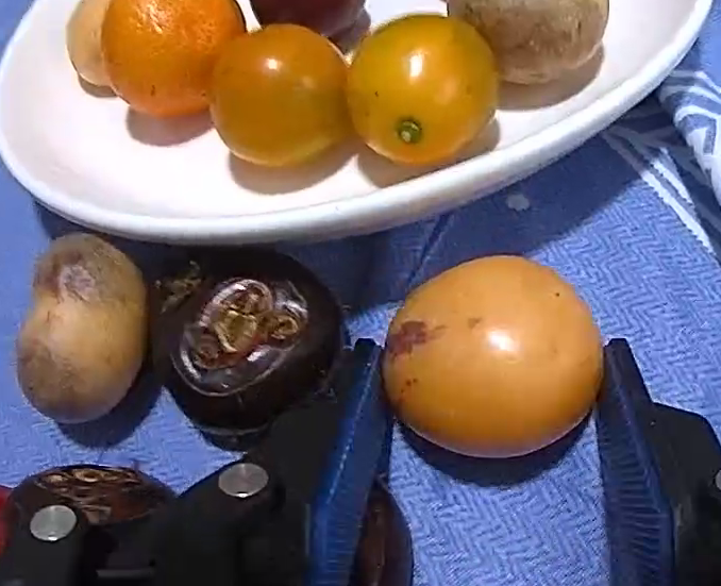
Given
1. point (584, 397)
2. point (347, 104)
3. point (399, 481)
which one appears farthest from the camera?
point (347, 104)

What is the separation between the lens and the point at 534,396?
0.348ft

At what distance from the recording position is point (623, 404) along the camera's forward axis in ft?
0.321

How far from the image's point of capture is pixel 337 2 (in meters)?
0.185

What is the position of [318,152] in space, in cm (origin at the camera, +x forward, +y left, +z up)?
(16.4, 1.1, 3.5)

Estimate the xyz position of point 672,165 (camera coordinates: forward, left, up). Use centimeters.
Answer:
(16.0, -8.4, 3.3)

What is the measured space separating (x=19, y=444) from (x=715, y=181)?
0.194 metres

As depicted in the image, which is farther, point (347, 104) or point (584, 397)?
point (347, 104)

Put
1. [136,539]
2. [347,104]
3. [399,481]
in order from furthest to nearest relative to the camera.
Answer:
[347,104]
[399,481]
[136,539]

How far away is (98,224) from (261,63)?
0.183ft

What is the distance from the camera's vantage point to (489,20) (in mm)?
150

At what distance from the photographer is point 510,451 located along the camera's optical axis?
11.2cm

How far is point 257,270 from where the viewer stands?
0.480 ft

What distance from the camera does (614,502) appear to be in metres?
0.117

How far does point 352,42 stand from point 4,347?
151mm

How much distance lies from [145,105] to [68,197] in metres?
0.047

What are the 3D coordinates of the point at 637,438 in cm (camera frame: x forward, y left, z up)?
(8.9, -4.0, -2.3)

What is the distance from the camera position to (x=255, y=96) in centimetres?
15.6

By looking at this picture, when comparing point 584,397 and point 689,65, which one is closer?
point 584,397

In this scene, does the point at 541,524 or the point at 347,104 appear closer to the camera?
the point at 541,524

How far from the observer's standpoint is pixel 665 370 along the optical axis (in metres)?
0.130

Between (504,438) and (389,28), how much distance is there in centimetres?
9.6

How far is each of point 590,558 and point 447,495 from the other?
32 millimetres
